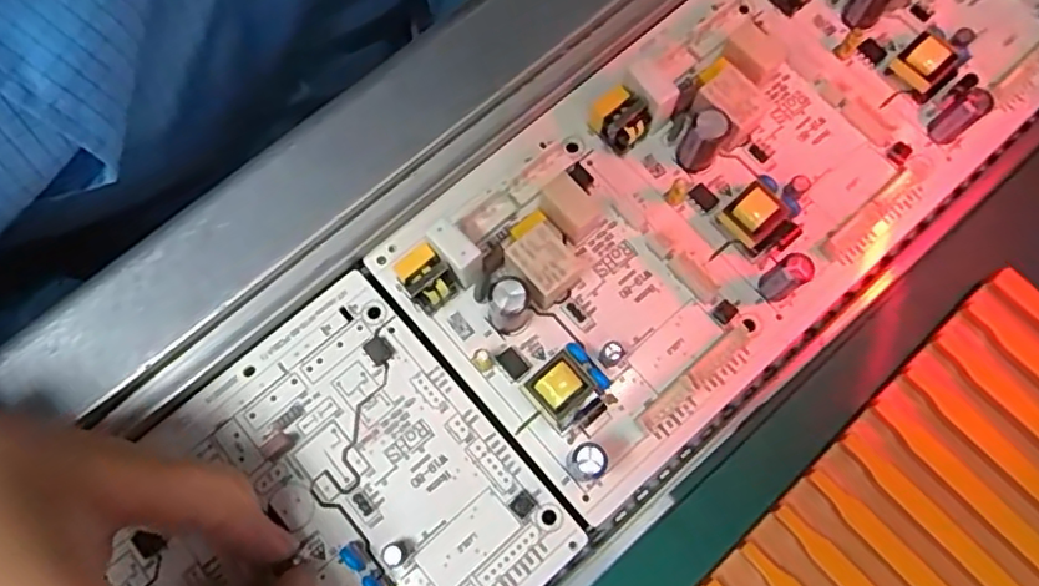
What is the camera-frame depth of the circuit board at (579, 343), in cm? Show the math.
Edge pixels: (468, 174), (701, 443)
Real size across the line of sight ≈ 11.0 cm
Size in pixels = √((701 - 468)² + (443 - 174)²) = 356 px
Focal length ≈ 720 px
Depth = focal length × real size / size in pixels = 720 × 11.0 / 356 = 22.2 cm
